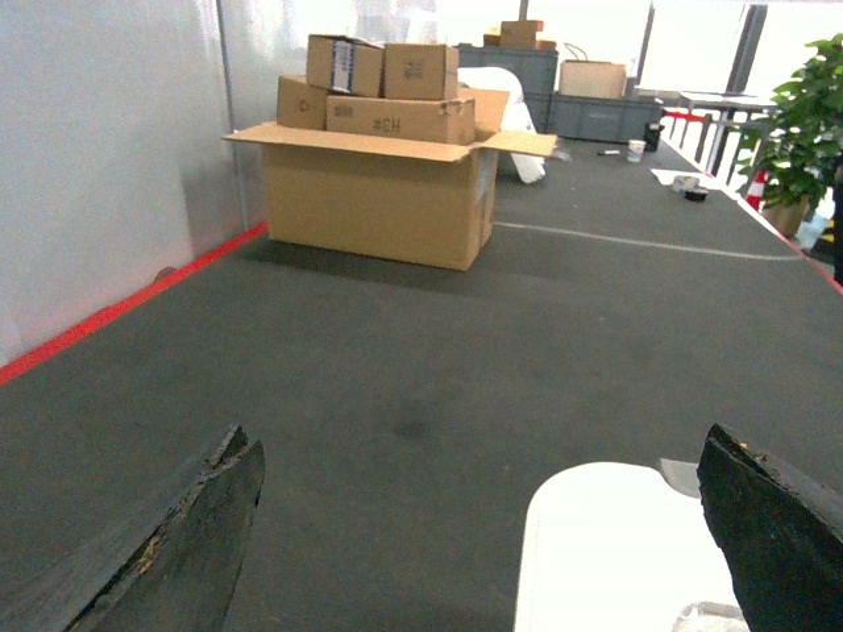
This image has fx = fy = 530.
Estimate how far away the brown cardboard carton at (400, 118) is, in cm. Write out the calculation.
Actual span ≈ 6.8 cm
Opposite edges: (400, 137), (401, 100)
Apparent span = √((401 - 400)² + (137 - 100)²) = 37 px
Depth = focal length · actual span / apparent span = 530 · 6.8 / 37 = 97.4 cm
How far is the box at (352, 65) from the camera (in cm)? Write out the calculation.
Actual span ≈ 15.0 cm
Opposite edges: (307, 61), (382, 69)
Apparent span = √((382 - 307)² + (69 - 61)²) = 75 px
Depth = focal length · actual span / apparent span = 530 · 15.0 / 75 = 106.0 cm
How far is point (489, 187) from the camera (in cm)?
116.3
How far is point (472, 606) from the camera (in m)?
0.439
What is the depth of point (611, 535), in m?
0.316
